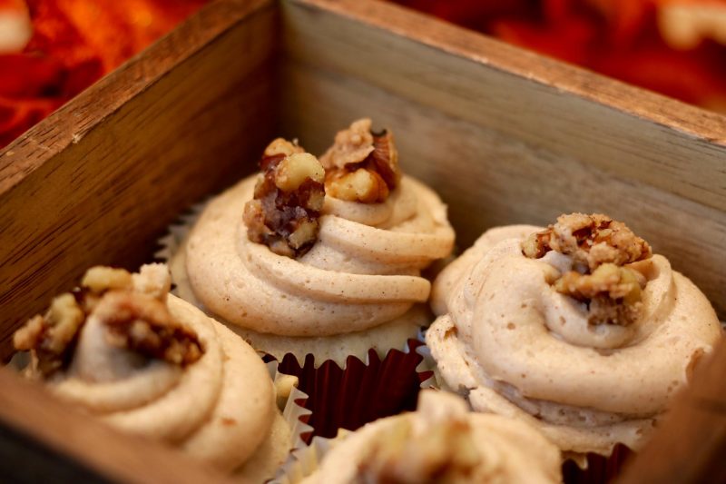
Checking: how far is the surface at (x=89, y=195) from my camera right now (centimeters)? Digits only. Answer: 30.9
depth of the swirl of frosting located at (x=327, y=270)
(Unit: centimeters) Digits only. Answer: 29.7
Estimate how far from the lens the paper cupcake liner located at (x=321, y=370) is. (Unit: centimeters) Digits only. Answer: 29.9
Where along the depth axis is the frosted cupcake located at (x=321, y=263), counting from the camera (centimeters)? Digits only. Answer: 29.7
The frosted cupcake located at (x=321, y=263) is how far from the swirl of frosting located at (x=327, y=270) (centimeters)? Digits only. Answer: 0.2
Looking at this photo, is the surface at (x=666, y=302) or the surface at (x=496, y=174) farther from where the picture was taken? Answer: surface at (x=496, y=174)
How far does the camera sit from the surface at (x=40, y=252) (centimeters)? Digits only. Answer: 29.9
